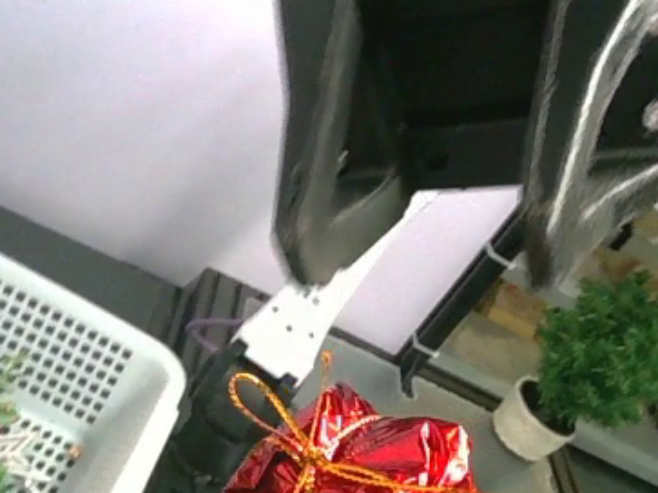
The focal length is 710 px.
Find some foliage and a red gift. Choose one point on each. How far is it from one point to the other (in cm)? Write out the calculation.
Foliage: pixel (609, 348), depth ≈ 82.4 cm
Red gift: pixel (339, 481), depth ≈ 8.9 cm
Offset across the image ≈ 30.8 cm
Depth offset = 82.4 - 8.9 = 73.5 cm
Total distance = sqrt(offset across the image^2 + depth offset^2) = sqrt(30.8^2 + 73.5^2) = 79.7 cm
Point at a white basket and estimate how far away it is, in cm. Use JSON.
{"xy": [98, 388], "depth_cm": 59.4}
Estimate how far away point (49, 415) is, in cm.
59.7
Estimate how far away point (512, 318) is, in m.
2.85
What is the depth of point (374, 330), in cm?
96.5
